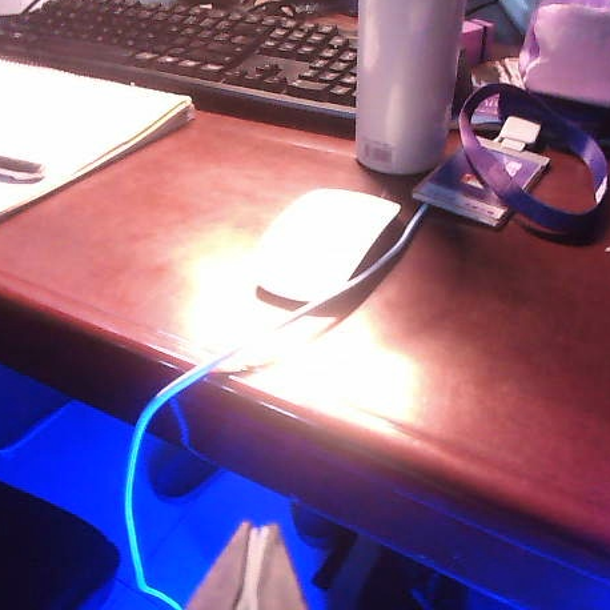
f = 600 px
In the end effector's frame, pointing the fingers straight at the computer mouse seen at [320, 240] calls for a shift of 0.008 metres to the right and 0.057 metres down.
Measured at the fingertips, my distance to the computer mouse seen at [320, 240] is 0.246 metres.
